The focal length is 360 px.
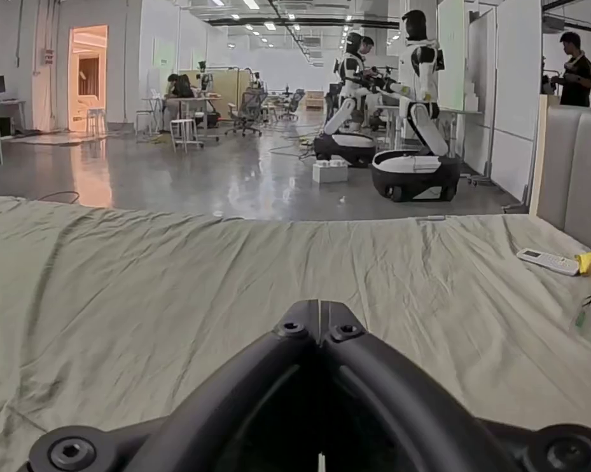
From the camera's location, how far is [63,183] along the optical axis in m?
3.37

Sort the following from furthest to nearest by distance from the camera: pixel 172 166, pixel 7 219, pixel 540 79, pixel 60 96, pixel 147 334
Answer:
1. pixel 60 96
2. pixel 172 166
3. pixel 540 79
4. pixel 7 219
5. pixel 147 334

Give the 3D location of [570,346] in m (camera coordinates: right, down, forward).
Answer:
(0.409, 0.197, 0.439)

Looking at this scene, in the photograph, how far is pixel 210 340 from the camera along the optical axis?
52.9 centimetres

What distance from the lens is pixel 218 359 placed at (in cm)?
48.9

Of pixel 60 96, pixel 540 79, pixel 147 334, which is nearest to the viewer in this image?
pixel 147 334

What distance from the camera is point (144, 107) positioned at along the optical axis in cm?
639.4

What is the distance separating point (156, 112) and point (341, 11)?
4.45 m

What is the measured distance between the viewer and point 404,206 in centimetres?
270.5

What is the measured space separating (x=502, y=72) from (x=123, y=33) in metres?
6.74

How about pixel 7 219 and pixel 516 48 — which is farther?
pixel 516 48

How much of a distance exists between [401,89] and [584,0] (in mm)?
7368

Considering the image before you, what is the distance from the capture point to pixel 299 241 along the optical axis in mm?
892

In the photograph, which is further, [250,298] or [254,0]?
[254,0]

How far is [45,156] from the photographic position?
4511 millimetres

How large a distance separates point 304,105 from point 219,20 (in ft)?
8.62

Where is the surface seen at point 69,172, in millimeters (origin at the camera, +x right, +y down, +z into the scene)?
(-2736, -620, 3799)

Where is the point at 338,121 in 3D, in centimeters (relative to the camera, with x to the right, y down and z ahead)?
(48.3, -129.5, 393.9)

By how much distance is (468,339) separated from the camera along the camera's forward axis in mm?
507

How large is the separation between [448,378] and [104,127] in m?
7.29

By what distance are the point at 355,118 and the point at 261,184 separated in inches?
68.53

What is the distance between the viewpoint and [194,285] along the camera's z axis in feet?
2.22
